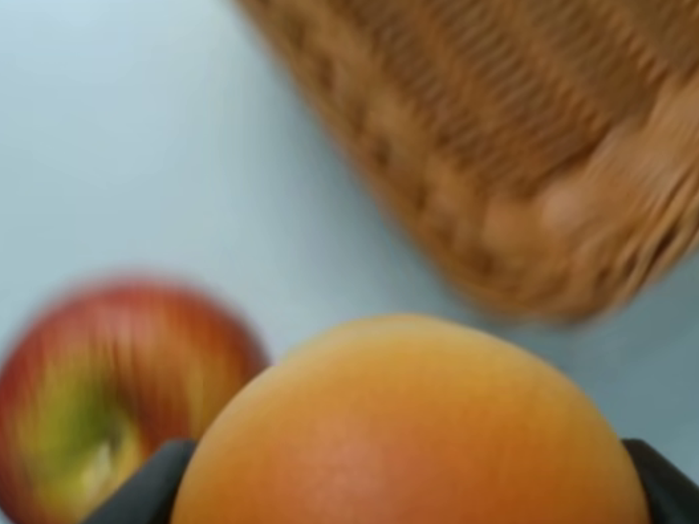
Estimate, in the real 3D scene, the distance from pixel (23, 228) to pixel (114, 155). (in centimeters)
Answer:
Straight line: 4.0 cm.
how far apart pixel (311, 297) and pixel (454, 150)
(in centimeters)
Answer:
~6.8 cm
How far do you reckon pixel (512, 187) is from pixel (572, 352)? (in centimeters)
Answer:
I'd say 5.8 cm.
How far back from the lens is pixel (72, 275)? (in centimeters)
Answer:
Depth: 27.9 cm.
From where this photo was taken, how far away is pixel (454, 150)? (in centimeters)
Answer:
26.8 cm from the camera.
